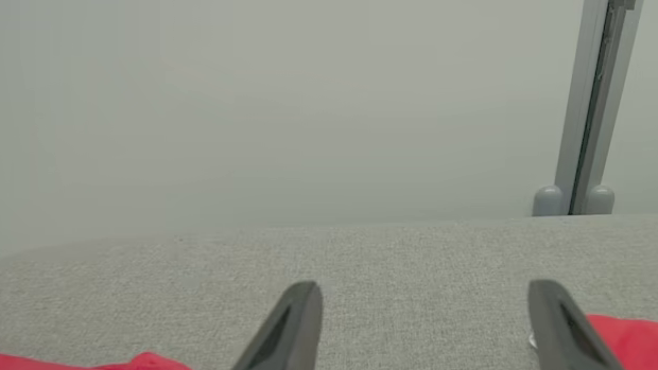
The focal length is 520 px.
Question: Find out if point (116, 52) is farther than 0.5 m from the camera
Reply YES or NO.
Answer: YES

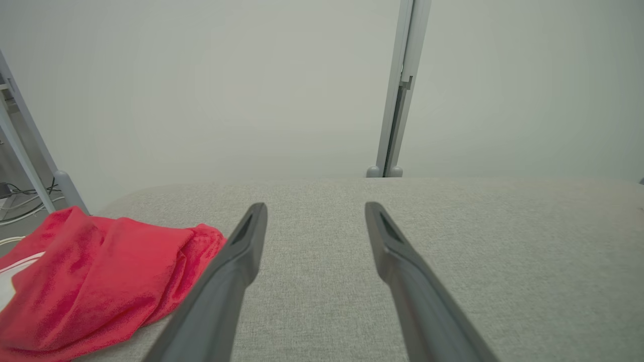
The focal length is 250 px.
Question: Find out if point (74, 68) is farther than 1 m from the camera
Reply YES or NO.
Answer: NO

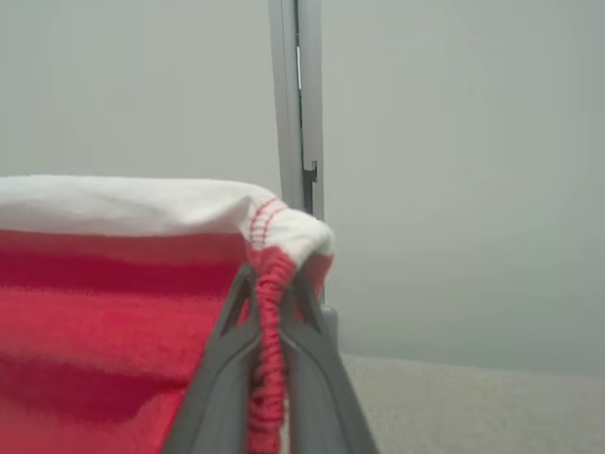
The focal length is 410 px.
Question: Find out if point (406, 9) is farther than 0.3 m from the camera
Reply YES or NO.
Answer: YES

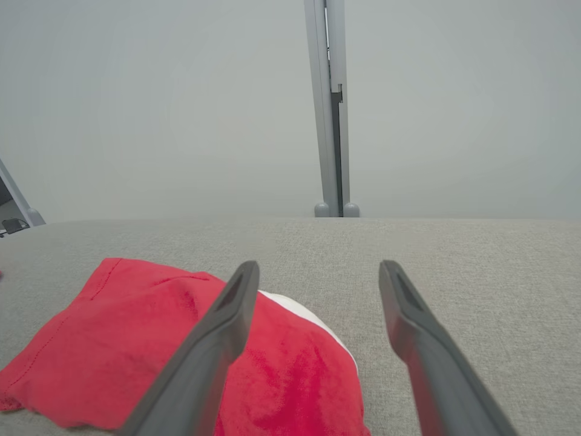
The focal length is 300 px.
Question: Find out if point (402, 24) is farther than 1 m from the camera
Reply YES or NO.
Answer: NO

